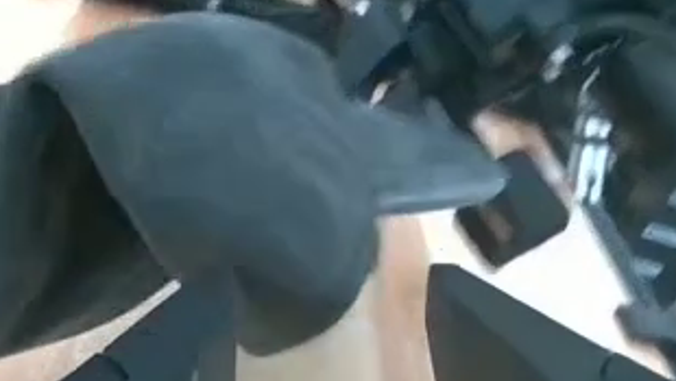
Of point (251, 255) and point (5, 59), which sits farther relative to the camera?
point (5, 59)

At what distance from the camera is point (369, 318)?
1.185 ft

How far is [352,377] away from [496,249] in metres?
0.087

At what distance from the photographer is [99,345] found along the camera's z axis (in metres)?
0.288

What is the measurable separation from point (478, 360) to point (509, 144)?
52.2 centimetres

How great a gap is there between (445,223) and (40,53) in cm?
29.1

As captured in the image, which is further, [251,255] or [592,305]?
[592,305]

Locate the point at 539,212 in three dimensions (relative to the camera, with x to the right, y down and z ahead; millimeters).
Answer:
(79, 9, 290)

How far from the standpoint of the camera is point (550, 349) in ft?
0.258

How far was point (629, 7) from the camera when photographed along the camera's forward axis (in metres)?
0.332

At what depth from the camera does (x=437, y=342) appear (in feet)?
0.337

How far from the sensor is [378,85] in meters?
0.323

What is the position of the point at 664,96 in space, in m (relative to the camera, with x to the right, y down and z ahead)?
(0.141, -0.041, 0.320)

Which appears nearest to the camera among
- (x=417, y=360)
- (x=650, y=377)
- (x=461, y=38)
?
(x=650, y=377)

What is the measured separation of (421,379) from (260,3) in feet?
1.253

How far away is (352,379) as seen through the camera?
1.061 feet

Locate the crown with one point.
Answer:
[160,181]

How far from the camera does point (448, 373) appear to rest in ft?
0.321
